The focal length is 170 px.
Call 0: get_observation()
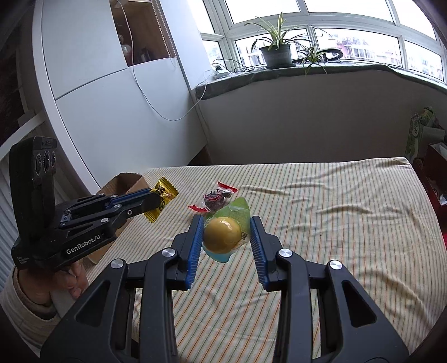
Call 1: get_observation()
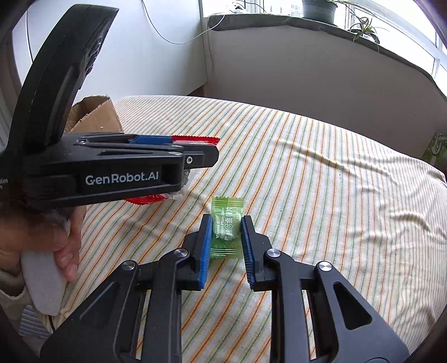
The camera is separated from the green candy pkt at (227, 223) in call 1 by 11 cm.
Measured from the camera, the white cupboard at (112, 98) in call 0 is 44 cm away.
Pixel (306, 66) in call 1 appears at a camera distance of 45 cm.
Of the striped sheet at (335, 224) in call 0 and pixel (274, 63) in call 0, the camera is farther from pixel (274, 63) in call 0.
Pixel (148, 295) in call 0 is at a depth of 5 cm.
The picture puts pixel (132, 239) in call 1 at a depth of 12 cm.
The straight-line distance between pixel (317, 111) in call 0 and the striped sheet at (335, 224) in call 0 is 55 cm.
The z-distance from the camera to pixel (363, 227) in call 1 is 11 cm.
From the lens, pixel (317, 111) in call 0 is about 59 cm away.
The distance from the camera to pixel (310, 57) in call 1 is 42 cm.
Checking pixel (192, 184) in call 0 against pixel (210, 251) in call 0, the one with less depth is pixel (210, 251) in call 0.
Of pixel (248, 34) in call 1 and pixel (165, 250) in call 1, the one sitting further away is pixel (248, 34) in call 1.
